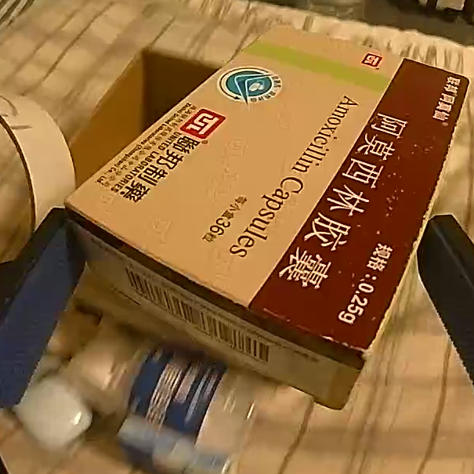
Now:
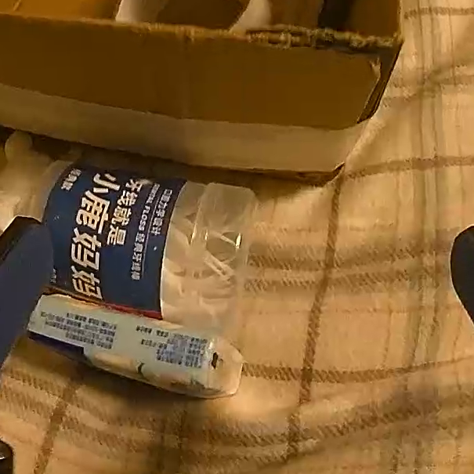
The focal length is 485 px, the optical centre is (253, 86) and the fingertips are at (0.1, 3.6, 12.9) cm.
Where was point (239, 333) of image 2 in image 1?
[239, 460]
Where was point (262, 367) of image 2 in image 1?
out of view
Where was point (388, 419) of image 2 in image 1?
out of view
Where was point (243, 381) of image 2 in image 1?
out of view
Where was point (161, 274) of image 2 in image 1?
[202, 424]
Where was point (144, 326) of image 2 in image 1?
[192, 445]
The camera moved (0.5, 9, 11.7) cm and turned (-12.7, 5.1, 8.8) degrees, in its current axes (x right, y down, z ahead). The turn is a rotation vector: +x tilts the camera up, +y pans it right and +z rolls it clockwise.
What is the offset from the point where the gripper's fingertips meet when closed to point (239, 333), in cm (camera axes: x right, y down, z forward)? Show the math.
In image 1: (239, 460)
Lens distortion: too large to triangulate
Estimated depth ≈ 18.3 cm
Right of the camera ≈ -0.6 cm
Down from the camera ≈ 10.3 cm
Offset = (right, down, depth) - fingertips = (-0.6, 10.3, 18.3) - (0.1, 3.6, 12.9) = (-0.7, 6.7, 5.4) cm
If I closed now, would that point be between the fingertips? no
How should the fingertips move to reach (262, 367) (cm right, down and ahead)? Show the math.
In image 1: out of view, so can't triangulate
Estimated depth ≈ 17.1 cm
Right of the camera ≈ 0.3 cm
Down from the camera ≈ 11.3 cm
Offset = (right, down, depth) - fingertips = (0.3, 11.3, 17.1) - (0.1, 3.6, 12.9) = (0.2, 7.7, 4.2) cm
If I closed now, would that point be between the fingertips? no
